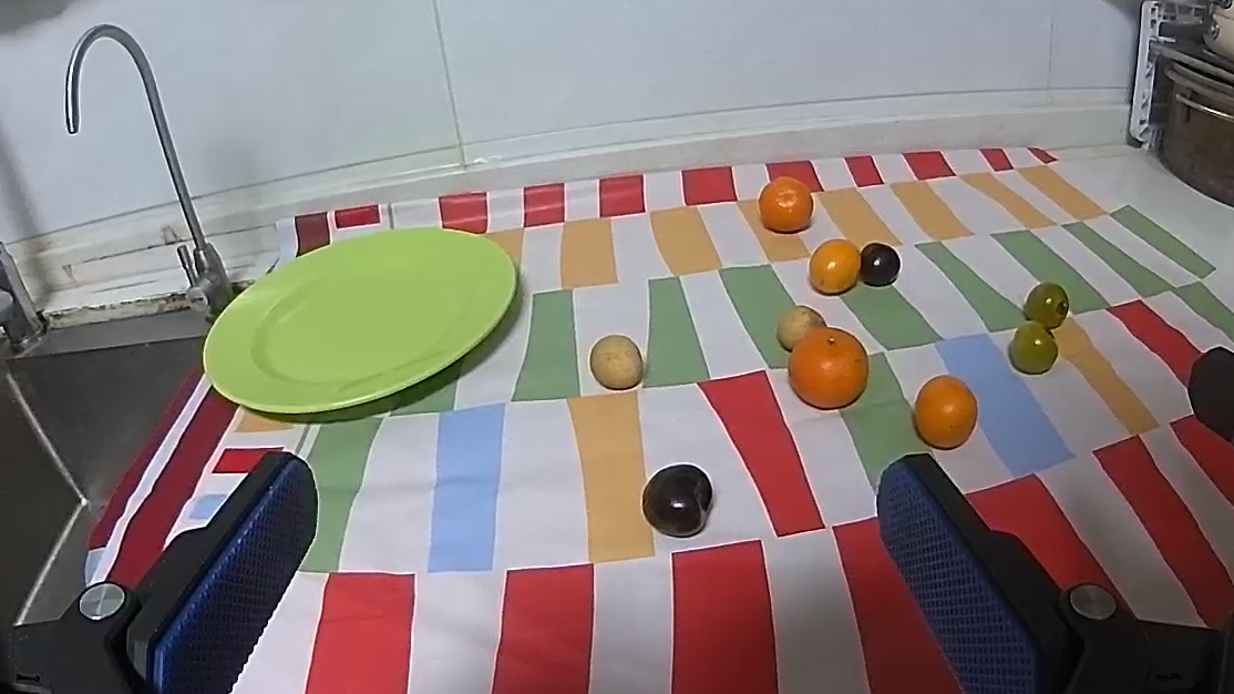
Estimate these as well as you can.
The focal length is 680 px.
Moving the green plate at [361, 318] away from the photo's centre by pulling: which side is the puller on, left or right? Left
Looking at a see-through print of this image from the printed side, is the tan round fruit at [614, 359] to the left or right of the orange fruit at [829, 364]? Left
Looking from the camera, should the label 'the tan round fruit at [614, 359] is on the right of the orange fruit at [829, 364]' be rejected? Yes
